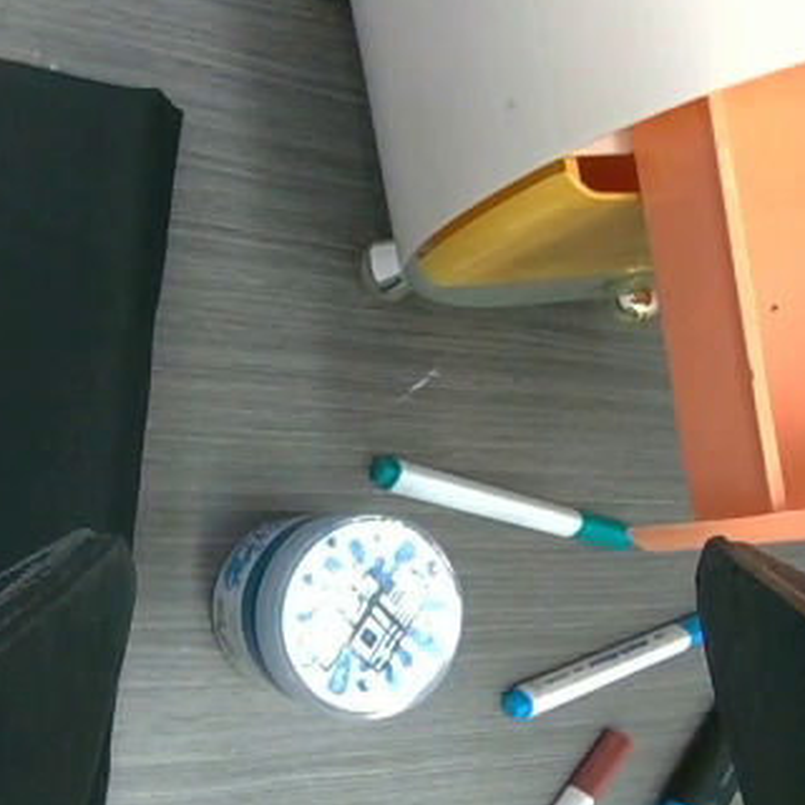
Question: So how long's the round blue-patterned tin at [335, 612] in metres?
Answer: It comes to about 0.09 m.

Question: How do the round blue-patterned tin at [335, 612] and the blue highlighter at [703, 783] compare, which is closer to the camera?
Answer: The nearer one is the round blue-patterned tin.

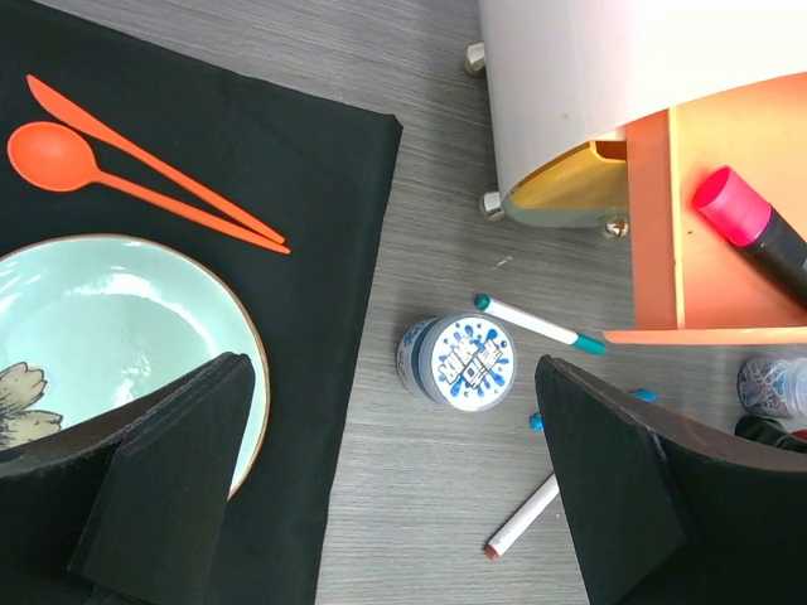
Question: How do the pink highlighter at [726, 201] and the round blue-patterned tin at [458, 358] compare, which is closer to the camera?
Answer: The nearer one is the pink highlighter.

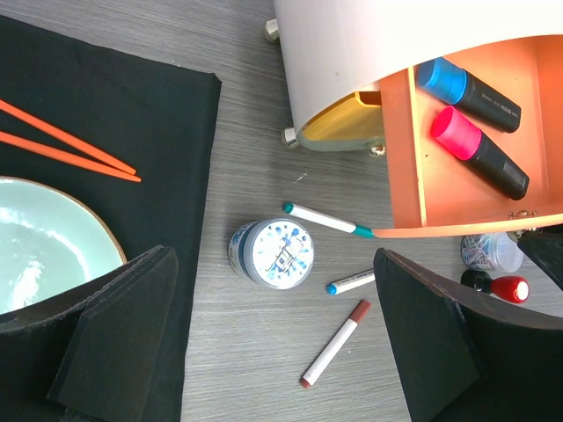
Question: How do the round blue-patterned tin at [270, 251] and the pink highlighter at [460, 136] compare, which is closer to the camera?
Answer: The nearer one is the pink highlighter.

